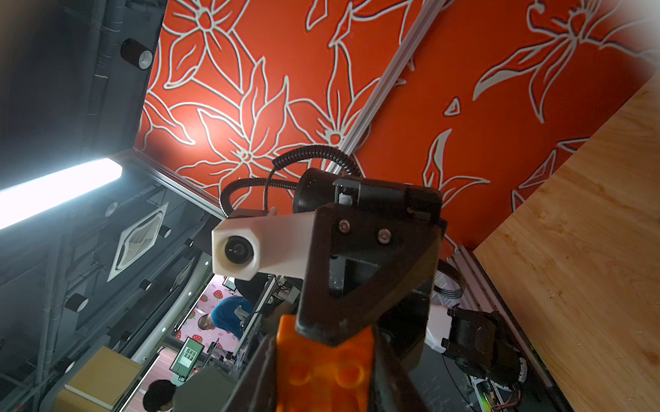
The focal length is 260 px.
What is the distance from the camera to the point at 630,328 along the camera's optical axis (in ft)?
1.216

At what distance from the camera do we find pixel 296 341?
0.287 ft

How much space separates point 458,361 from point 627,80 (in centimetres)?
65.8

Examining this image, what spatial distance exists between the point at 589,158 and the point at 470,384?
19.20 inches

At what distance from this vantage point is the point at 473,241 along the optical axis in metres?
0.745

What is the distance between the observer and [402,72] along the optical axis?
1.935 feet

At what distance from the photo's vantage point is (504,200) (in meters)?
0.692

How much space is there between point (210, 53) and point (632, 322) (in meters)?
0.882

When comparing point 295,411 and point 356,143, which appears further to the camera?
point 356,143

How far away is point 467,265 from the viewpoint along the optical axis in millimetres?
694

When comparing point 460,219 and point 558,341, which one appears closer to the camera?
point 558,341

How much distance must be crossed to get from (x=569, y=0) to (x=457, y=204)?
17.46 inches

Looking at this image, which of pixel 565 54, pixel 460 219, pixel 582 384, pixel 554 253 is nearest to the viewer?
pixel 582 384

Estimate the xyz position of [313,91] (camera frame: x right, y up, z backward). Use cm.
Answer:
(-4.1, 25.8, -62.0)

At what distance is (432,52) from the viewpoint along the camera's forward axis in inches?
22.48

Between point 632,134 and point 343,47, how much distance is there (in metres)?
0.574

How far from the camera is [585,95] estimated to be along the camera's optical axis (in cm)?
58.2

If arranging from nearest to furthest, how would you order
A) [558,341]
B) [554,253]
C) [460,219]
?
[558,341] < [554,253] < [460,219]

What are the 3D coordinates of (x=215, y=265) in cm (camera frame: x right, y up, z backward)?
(-7.1, -3.4, -16.0)

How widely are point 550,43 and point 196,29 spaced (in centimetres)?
77.7

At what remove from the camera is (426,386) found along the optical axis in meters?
0.618

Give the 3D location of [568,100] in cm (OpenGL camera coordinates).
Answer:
(53.2, 22.0, -58.9)

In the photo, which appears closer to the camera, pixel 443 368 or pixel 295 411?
pixel 295 411
